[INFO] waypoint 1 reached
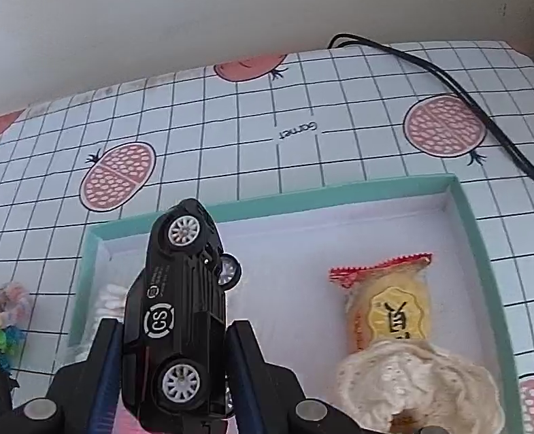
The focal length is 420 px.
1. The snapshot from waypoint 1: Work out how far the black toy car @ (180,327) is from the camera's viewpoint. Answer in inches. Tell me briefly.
Maybe 4.1 in.
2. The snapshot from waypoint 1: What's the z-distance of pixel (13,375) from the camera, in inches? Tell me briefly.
9.0 in, roughly.
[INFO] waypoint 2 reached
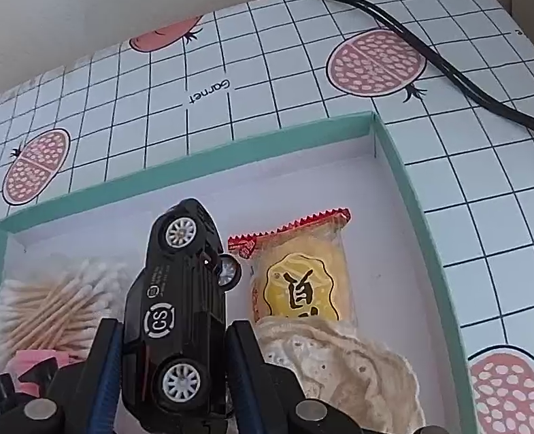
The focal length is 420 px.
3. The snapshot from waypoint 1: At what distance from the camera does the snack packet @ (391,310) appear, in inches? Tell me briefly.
Approximately 7.7 in.
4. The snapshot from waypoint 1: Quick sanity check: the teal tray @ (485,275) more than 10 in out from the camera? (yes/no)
no
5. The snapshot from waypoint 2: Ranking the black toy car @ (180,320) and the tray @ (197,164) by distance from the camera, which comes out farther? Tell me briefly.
the tray
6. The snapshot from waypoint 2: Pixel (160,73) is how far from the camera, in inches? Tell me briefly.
Roughly 11.8 in.
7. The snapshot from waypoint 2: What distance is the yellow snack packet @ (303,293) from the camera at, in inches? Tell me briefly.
6.4 in from the camera.
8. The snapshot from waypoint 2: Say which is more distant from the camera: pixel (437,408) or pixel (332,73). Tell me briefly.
Looks like pixel (332,73).
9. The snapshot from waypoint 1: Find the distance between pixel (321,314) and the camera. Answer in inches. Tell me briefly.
Roughly 8.9 in.
